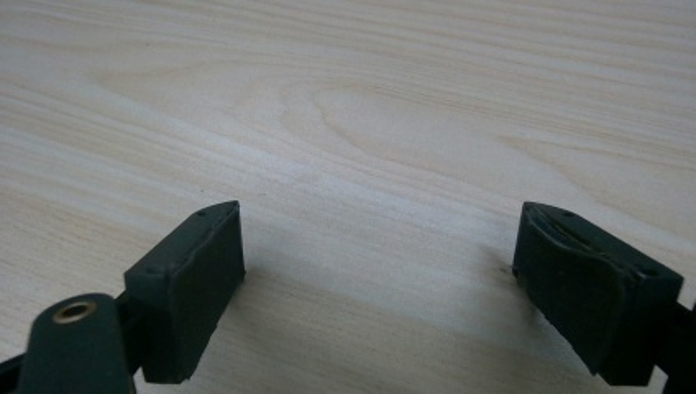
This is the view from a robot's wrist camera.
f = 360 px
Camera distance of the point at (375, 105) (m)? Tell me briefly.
I'd estimate 0.135 m.

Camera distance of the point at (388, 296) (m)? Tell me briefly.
I'd estimate 0.101 m.

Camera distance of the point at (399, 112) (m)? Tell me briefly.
I'd estimate 0.134 m.

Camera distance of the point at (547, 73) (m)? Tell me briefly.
I'd estimate 0.143 m.

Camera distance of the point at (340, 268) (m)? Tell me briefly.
I'd estimate 0.105 m.

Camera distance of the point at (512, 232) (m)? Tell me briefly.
I'd estimate 0.110 m.

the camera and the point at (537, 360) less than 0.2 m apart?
Yep

